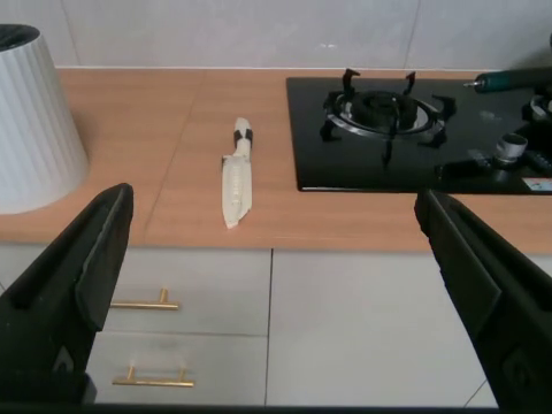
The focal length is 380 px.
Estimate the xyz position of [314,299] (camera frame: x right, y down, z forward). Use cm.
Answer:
(5.0, 12.4, 50.3)

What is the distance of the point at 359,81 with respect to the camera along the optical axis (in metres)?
0.789

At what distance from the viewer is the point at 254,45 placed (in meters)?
0.839

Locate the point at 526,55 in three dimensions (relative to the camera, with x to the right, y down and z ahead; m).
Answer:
(0.557, -0.338, 0.871)

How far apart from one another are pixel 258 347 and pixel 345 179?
29.7cm

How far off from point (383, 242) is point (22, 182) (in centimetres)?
42.3

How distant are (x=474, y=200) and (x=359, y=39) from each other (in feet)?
1.653

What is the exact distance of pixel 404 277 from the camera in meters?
0.477

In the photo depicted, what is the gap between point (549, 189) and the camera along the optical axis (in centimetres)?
51.8

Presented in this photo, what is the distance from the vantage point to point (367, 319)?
1.775 feet

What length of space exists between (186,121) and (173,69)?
27.4 cm

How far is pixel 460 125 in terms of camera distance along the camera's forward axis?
65.1cm

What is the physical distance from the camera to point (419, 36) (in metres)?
0.836

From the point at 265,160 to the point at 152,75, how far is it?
1.441 ft

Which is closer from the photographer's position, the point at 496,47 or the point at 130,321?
the point at 130,321

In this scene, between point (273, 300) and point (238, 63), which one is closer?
point (273, 300)

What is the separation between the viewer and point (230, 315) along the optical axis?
0.527 m

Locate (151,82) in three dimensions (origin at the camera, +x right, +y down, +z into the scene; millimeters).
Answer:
(-270, -269, 790)

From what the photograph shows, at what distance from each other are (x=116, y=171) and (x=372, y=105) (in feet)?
1.429

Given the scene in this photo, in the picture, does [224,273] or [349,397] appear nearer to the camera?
[224,273]

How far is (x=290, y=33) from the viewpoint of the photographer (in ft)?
2.711
